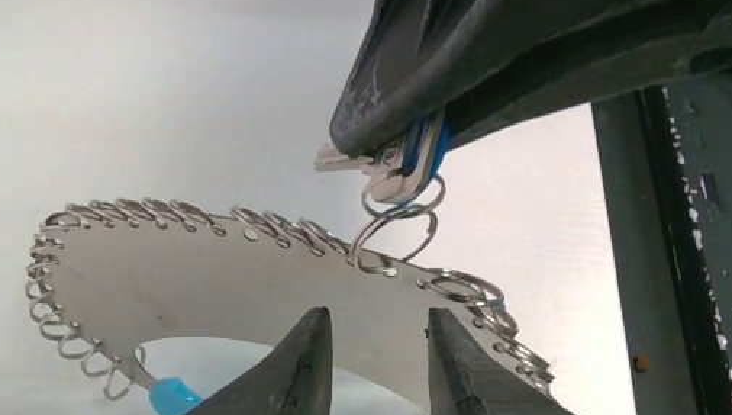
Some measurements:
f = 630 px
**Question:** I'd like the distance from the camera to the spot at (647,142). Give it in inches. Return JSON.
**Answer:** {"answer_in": 13.6}

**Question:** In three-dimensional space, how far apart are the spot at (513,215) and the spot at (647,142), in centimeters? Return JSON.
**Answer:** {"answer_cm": 10.3}

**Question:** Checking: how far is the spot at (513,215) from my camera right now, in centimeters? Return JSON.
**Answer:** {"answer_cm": 30.5}

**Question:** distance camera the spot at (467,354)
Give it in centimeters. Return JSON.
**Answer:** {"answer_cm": 10.8}

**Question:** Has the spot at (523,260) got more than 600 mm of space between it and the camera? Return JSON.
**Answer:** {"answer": false}

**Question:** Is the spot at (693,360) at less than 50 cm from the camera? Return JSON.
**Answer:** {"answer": true}

